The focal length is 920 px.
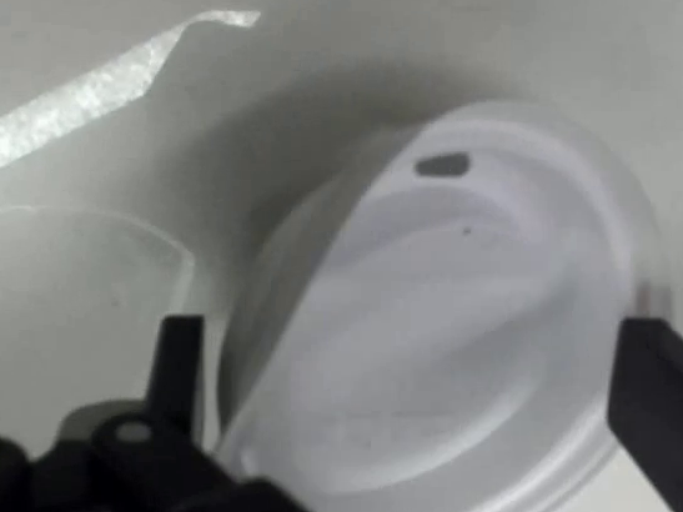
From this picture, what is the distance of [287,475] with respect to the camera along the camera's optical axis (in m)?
0.173

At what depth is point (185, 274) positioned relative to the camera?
0.179 m

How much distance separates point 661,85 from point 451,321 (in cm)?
5.3

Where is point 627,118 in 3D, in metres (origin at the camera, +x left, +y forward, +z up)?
(-0.049, 0.165, 0.024)

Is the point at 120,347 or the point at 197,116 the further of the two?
the point at 120,347

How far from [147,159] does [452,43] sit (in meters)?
0.058

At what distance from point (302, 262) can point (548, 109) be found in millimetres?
50

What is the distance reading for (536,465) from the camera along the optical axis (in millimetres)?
179

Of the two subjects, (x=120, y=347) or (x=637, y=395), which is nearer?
(x=637, y=395)

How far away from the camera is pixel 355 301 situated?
16.4 centimetres

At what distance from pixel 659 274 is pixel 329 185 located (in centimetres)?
6.2

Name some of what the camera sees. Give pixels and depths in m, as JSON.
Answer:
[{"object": "white plastic lid", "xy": [443, 347], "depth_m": 0.172}]

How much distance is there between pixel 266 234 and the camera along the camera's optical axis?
17.5cm

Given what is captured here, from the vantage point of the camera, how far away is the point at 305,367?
167mm

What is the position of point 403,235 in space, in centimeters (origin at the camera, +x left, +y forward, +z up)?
(-1.0, 15.9, 0.4)

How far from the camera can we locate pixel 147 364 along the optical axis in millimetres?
188

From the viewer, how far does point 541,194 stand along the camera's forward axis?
0.157m
